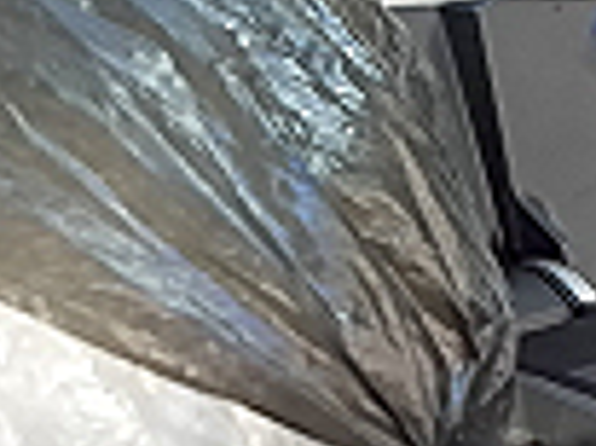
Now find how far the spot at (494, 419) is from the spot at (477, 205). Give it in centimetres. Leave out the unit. 37.9
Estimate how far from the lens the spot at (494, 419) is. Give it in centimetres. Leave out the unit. 14.7
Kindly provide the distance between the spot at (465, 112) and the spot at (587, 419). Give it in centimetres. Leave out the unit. 32.8
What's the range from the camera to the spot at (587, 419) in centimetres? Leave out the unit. 24.6
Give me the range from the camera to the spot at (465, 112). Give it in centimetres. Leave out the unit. 50.5
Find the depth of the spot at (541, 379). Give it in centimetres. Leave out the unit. 20.5
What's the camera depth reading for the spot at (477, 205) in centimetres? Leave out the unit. 50.1
